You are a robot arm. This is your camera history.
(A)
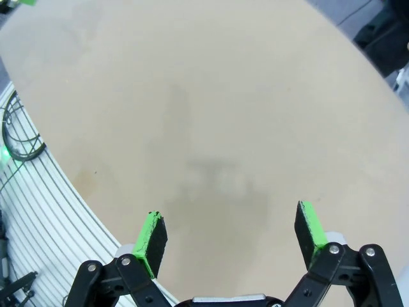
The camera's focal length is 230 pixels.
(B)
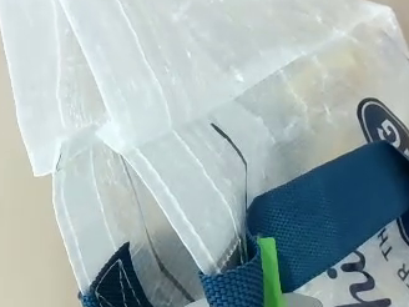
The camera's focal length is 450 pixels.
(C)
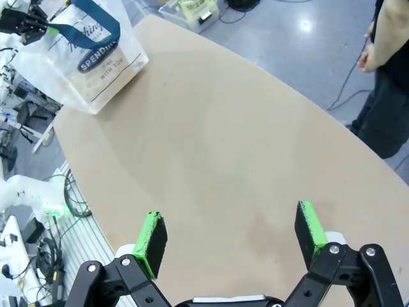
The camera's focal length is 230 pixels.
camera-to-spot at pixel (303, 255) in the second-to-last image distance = 13.9 centimetres
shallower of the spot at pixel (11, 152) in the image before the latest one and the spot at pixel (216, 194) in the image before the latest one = the spot at pixel (216, 194) in the image before the latest one
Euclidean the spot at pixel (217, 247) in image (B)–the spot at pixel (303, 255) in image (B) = 3.4 centimetres
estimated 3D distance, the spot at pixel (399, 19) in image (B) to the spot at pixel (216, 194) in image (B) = 26.1 centimetres
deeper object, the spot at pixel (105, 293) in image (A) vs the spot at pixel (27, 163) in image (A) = the spot at pixel (27, 163) in image (A)
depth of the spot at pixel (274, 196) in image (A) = 36.9 centimetres
